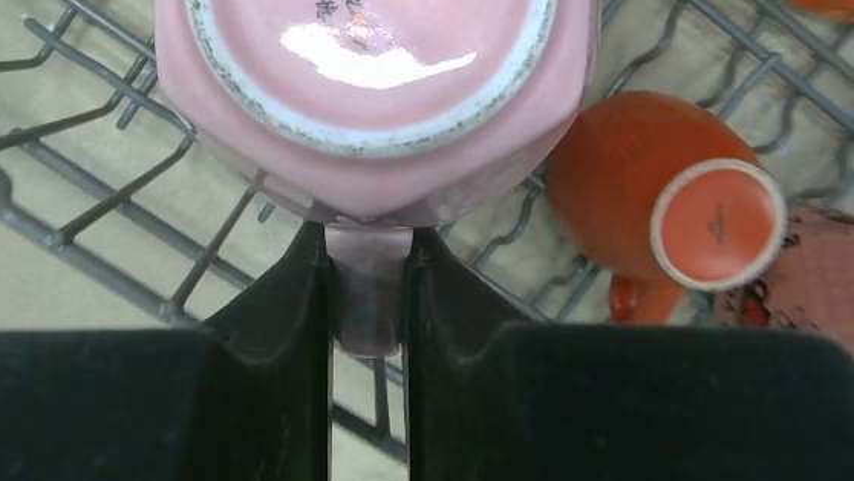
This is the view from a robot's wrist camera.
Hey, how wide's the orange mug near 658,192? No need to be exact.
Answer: 2 in or so.
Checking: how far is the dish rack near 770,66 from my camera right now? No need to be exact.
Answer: Looks like 9 in.
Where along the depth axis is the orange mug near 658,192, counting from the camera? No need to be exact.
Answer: 7 in from the camera.
